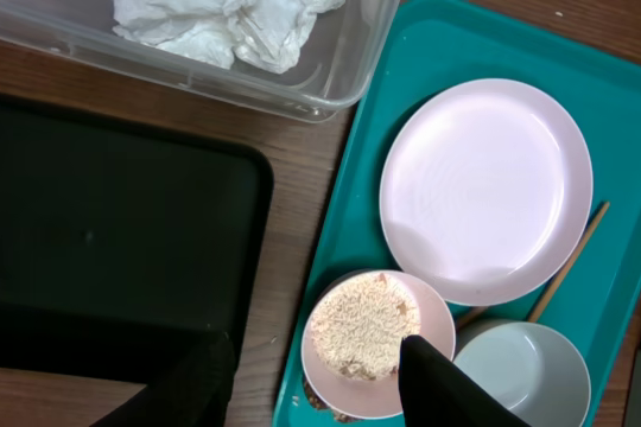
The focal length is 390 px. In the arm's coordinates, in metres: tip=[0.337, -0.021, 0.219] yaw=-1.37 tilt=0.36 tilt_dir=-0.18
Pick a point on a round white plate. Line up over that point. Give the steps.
Round white plate: pixel (487, 183)
Spot straight below the gripper: (278, 222)
Offset right in the image ≈ 0.178 m
Offset up in the image ≈ 0.033 m
Image right, in the arm's axes = (cos(yaw), sin(yaw)) = (cos(-1.37), sin(-1.37)) = (0.199, -0.980)
Image up, in the arm's axes = (-sin(yaw), cos(yaw)) = (0.980, 0.199)
Move = offset right × image right + offset up × image up = 0.178 × (0.199, -0.980) + 0.033 × (0.980, 0.199) = (0.068, -0.168) m
Target = tip + move = (0.337, -0.021) + (0.068, -0.168) = (0.405, -0.189) m
Length of the move = √(0.068² + (-0.168)²) = 0.181 m
Lined up before moving (within 0.02 m)? 0.181 ≥ 0.02, so no
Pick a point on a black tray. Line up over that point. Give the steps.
Black tray: pixel (101, 211)
Spot straight below the gripper: (278, 222)
Offset right in the image ≈ -0.136 m
Offset up in the image ≈ 0.010 m
Image right, in the arm's axes = (cos(yaw), sin(yaw)) = (cos(-1.37), sin(-1.37)) = (0.199, -0.980)
Image up, in the arm's axes = (-sin(yaw), cos(yaw)) = (0.980, 0.199)
Move = offset right × image right + offset up × image up = -0.136 × (0.199, -0.980) + 0.010 × (0.980, 0.199) = (-0.017, 0.135) m
Target = tip + move = (0.337, -0.021) + (-0.017, 0.135) = (0.320, 0.114) m
Length of the move = √((-0.017)² + 0.135²) = 0.136 m
Lined up before moving (within 0.02 m)? 0.136 ≥ 0.02, so no
